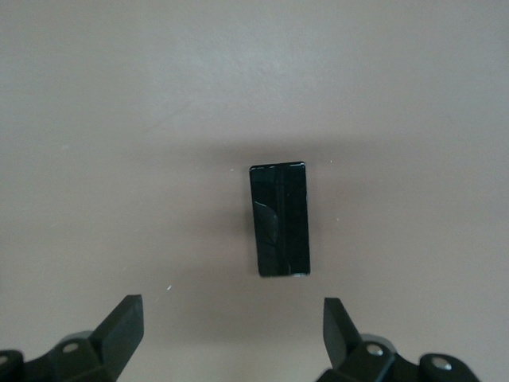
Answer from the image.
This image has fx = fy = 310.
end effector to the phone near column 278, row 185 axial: 23 cm
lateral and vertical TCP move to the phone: right: 4 cm and up: 4 cm
